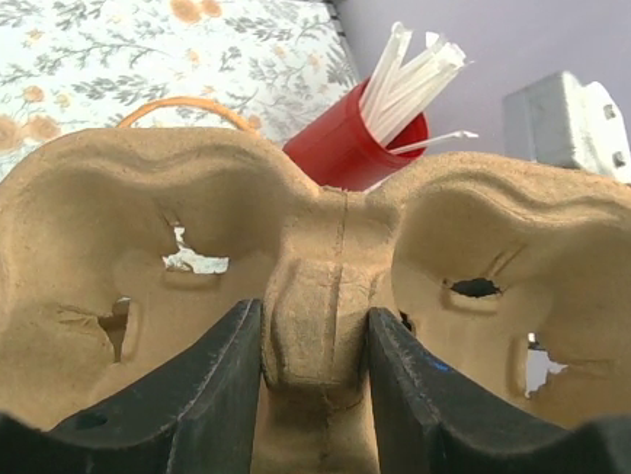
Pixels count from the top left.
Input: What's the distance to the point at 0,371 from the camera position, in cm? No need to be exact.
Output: approximately 15 cm
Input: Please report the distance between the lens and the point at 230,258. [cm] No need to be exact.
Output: approximately 18 cm
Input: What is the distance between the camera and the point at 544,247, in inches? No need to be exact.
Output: approximately 7 in
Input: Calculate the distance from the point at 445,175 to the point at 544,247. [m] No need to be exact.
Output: approximately 0.04 m
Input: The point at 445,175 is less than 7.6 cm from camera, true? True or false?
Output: false
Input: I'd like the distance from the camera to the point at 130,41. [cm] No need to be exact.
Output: approximately 64 cm
